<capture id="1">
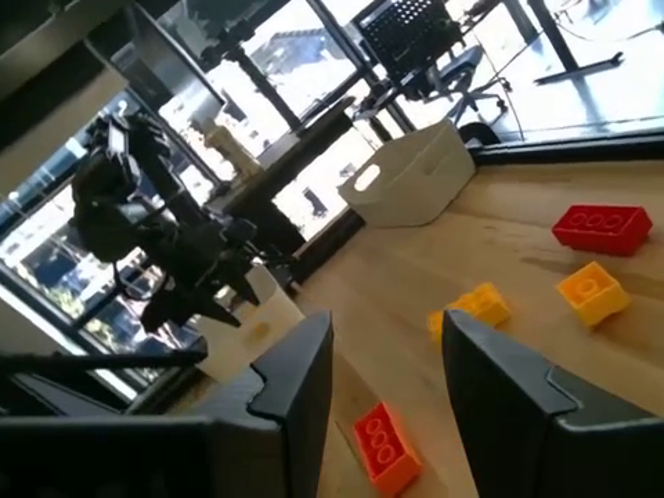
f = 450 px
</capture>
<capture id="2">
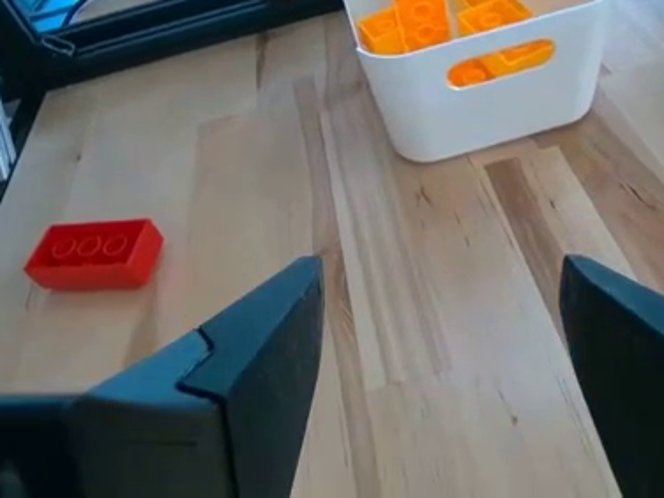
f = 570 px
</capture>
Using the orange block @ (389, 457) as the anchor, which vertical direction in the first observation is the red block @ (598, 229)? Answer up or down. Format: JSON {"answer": "up"}
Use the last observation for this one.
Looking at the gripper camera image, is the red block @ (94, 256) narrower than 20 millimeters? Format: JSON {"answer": false}
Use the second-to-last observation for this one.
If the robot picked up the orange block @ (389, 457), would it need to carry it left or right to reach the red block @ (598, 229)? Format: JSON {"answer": "right"}
